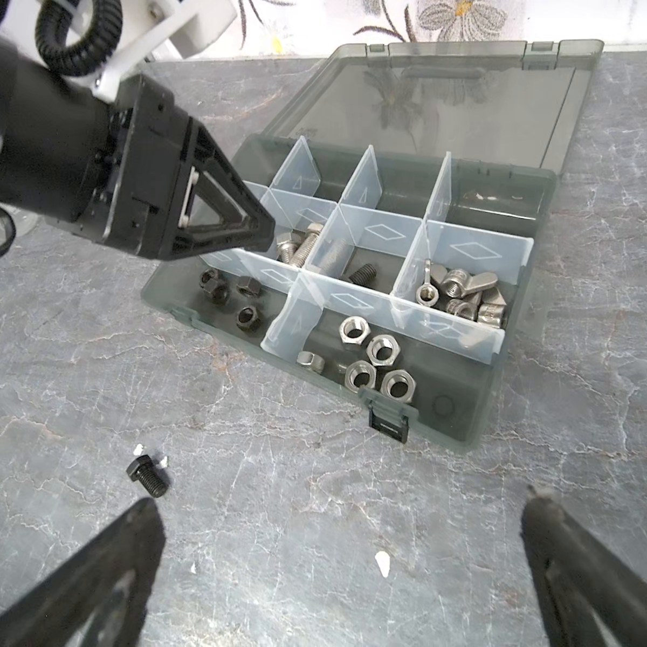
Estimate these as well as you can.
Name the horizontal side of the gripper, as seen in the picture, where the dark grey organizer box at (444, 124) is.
Right.
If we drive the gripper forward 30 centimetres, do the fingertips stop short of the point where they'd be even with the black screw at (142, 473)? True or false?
False.
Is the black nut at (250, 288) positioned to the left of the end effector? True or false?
True.
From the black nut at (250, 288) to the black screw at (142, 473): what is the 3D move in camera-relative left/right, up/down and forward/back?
Left 7.6 centimetres / down 14.0 centimetres / back 4.5 centimetres.
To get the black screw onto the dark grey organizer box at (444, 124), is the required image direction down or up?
Up.
